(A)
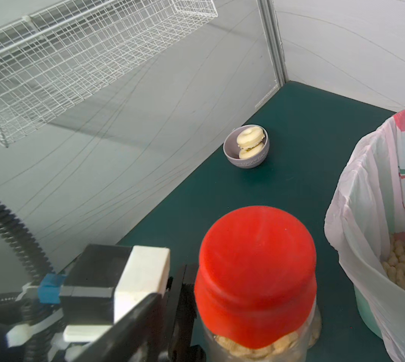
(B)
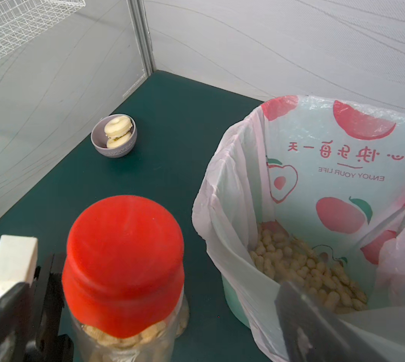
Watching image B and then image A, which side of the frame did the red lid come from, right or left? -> Left
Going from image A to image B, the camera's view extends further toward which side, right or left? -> Right
